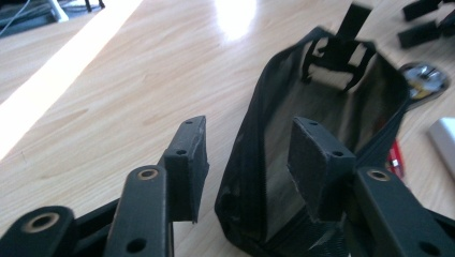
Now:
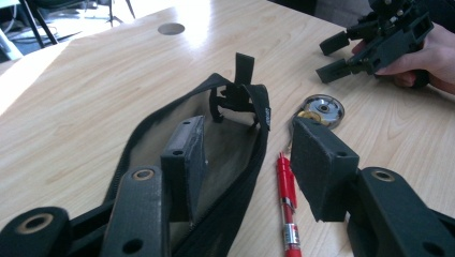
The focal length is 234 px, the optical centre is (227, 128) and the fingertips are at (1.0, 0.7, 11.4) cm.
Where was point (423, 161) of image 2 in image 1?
out of view
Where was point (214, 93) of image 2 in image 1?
[311, 50]
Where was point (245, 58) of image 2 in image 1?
[360, 9]
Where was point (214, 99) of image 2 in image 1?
[309, 56]
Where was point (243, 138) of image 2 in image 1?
[334, 101]
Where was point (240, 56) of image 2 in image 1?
[355, 7]
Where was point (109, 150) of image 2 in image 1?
[200, 99]
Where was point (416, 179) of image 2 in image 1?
out of view
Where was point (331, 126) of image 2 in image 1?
[432, 97]
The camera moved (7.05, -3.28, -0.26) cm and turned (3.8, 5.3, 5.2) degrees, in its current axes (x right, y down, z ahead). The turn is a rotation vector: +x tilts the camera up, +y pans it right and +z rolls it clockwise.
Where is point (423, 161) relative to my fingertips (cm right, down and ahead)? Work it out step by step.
Same point in image 1: out of view, so can't triangulate
Estimated depth: about 24.9 cm
Right of the camera: about 21.1 cm
Down from the camera: about 3.5 cm
From the fingertips = (right, down, depth) - fingertips = (21.1, 3.5, 24.9) - (1.0, 0.7, 11.4) = (20.1, 2.8, 13.5) cm
If I closed now, would that point be between the fingertips? no
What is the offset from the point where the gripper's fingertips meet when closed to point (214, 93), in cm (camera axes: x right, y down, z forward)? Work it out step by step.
Same point in image 1: (311, 50)
Lens distortion: small
With the camera's turn undone = (311, 50) rotated by (-3.8, -5.3, -5.2) degrees = (280, 63)
Parallax in x = 280 - 214 = 66 px
Pixels from centre = 280 - 227 = 53 px
Depth = (focal length * move right - pixels from centre * move ahead) / parallax = (234 * 7.05 - 53 * (-0.26)) / 66 = (1649.7 - (-13.78)) / 66 = 1663.48 / 66 = 25.2 cm
Right of the camera = (x - centre x) * depth / focal length = (214 - 227) * 25.2 / 234 = -1.4 cm
Down from the camera = (y - centre y) * depth / focal length = (93 - 128) * 25.2 / 234 = -3.8 cm
From the fingertips = (right, down, depth) - fingertips = (-1.4, -3.8, 25.2) - (1.0, 0.7, 11.4) = (-2.4, -4.5, 13.8) cm
If I closed now, would that point be between the fingertips? no
